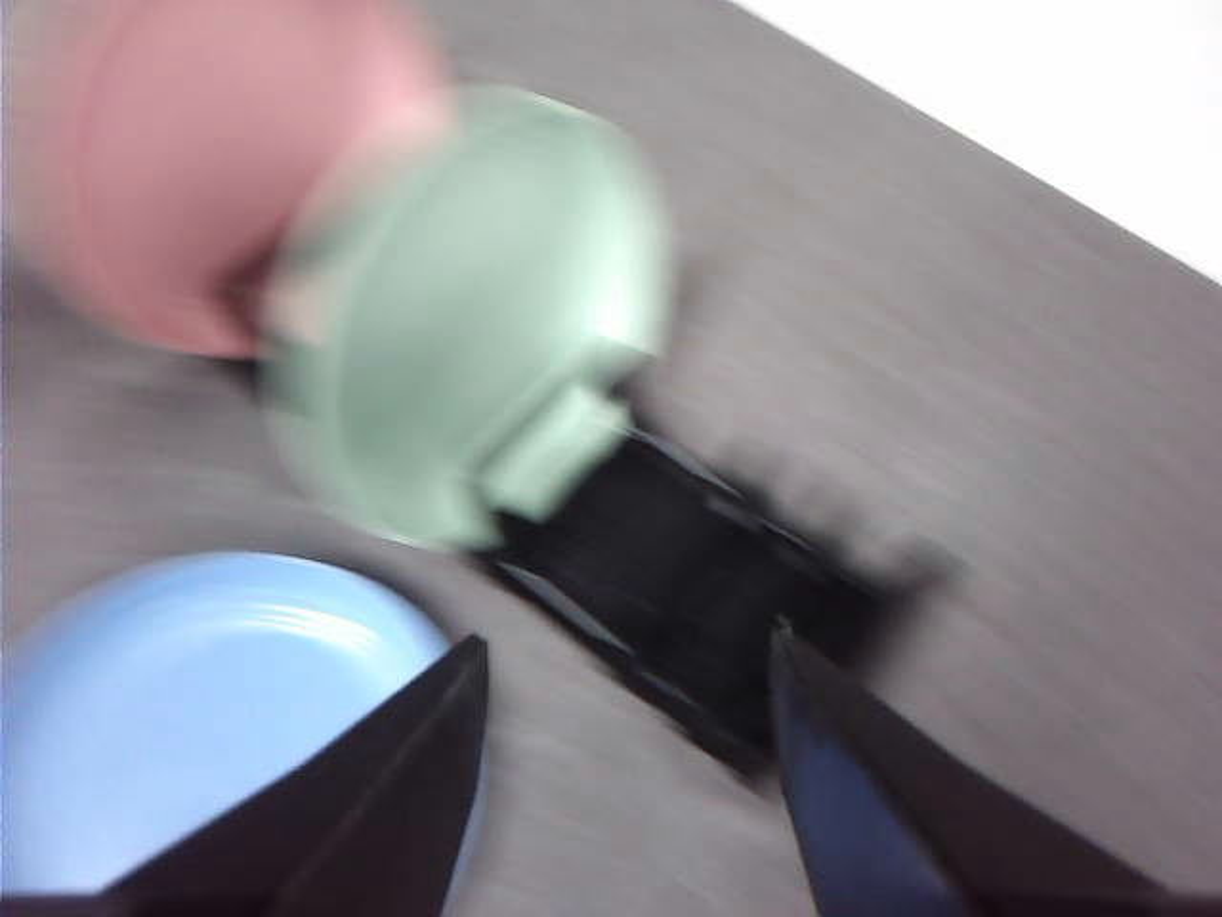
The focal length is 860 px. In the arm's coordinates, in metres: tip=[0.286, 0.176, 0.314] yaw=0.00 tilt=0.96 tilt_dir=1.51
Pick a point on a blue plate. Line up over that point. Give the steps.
Blue plate: at (167, 696)
Where the gripper would land: (565, 905)
Gap right in the image: about -0.178 m
Gap up in the image: about 0.077 m
Image right, in the arm's axes = (cos(yaw), sin(yaw)) = (cos(0.00), sin(0.00)) = (1.000, 0.000)
Image up, in the arm's axes = (-sin(yaw), cos(yaw)) = (0.000, 1.000)
Move = gap right * image right + gap up * image up = -0.178 * (1.000, 0.000) + 0.077 * (0.000, 1.000) = (-0.178, 0.077) m
Goal = tip + move = (0.286, 0.176) + (-0.178, 0.077) = (0.108, 0.253) m
Distance to move = sqrt((-0.178)^2 + 0.077^2) = 0.194 m
Lined up to begin with (within 0.02 m)? 0.194 >= 0.02, so no
